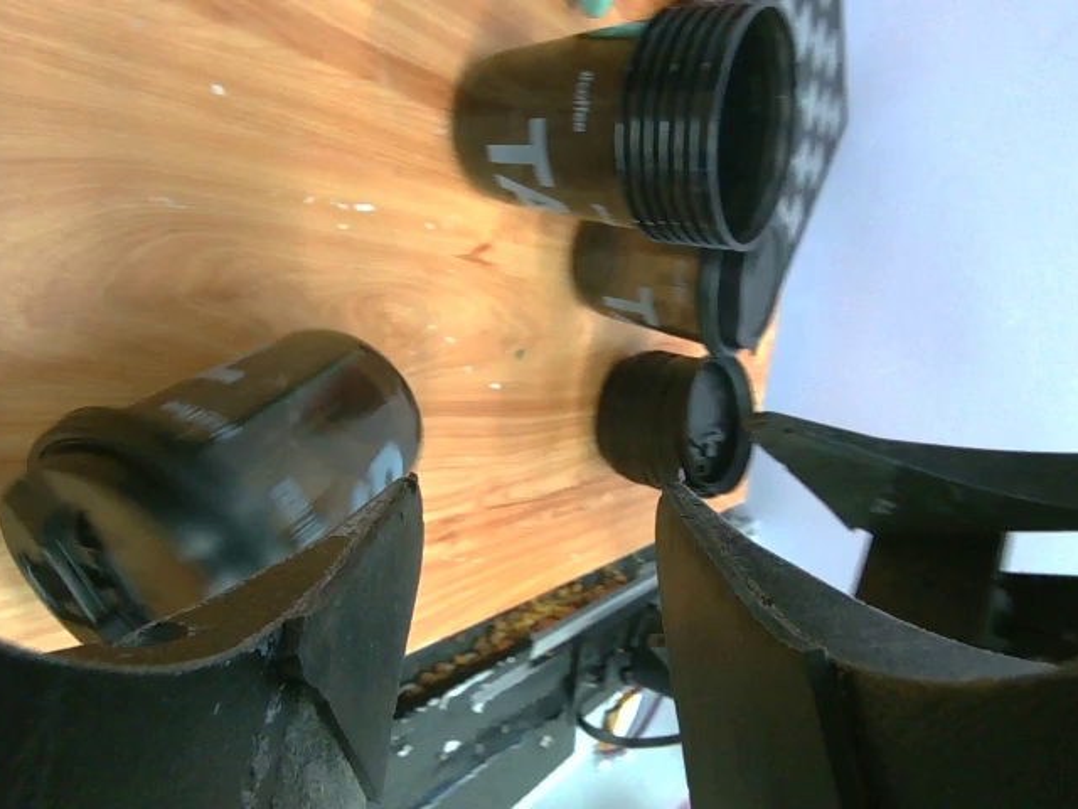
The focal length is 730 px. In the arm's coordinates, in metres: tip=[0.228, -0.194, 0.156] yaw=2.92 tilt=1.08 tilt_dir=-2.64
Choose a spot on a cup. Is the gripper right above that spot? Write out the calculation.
Cup: at (182, 487)
Spot straight below the gripper: (282, 423)
Error right in the picture ≈ -0.033 m
Error up in the picture ≈ -0.006 m
Picture right, in the arm's axes = (cos(yaw), sin(yaw)) = (cos(2.92), sin(2.92)) = (-0.976, 0.220)
Picture up, in the arm's axes = (-sin(yaw), cos(yaw)) = (-0.220, -0.976)
Move = error right × picture right + error up × picture up = -0.033 × (-0.976, 0.220) + (-0.006) × (-0.220, -0.976) = (0.034, -0.001) m
Goal = tip + move = (0.228, -0.194) + (0.034, -0.001) = (0.262, -0.195) m
Length of the move = √(0.034² + (-0.001)²) = 0.034 m
Lined up (within 0.02 m)? 0.034 ≥ 0.02, so no
